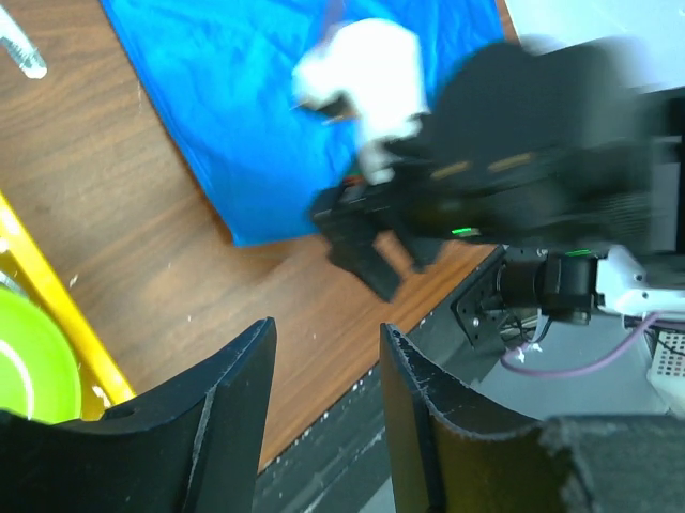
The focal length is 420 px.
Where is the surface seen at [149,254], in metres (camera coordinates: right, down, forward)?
(-0.161, -0.004, 0.334)

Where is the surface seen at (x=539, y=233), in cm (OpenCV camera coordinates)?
(8.8, -1.2, 19.2)

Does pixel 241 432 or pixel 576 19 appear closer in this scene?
pixel 241 432

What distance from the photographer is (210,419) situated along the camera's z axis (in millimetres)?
75

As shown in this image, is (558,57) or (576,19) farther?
(576,19)

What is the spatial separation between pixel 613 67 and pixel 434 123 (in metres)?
0.059

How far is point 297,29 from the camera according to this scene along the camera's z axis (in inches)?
16.14

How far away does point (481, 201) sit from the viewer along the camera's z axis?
15.7cm

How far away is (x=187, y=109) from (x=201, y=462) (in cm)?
34.4

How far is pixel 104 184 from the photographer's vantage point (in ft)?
1.041

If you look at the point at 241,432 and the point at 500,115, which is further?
the point at 500,115

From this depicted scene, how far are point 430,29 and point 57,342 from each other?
1.666ft

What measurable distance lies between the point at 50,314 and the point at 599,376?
0.767 meters

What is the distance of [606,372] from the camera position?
707 mm

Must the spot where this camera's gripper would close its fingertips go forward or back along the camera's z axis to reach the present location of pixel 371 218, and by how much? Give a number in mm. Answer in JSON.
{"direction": "forward", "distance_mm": 109}

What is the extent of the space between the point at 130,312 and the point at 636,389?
2.803 ft

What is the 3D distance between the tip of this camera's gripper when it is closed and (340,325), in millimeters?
287

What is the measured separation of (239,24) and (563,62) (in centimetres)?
33.7

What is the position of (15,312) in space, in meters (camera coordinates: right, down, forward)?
(-0.187, 0.029, 0.231)

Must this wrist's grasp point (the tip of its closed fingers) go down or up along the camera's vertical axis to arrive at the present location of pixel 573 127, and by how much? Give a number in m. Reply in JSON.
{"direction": "up", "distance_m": 0.064}

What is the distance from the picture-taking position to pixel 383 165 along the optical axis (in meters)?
0.231

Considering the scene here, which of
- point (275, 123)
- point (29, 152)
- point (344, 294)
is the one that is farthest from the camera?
point (344, 294)

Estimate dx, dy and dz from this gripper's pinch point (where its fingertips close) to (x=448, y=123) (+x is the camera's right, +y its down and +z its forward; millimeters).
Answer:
(45, -75, 5)

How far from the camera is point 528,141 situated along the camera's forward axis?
0.436 ft

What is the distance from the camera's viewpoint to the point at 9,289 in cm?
23.3

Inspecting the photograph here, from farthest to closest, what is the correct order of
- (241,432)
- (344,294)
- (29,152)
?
(344,294), (29,152), (241,432)

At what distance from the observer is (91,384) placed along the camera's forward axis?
0.286m
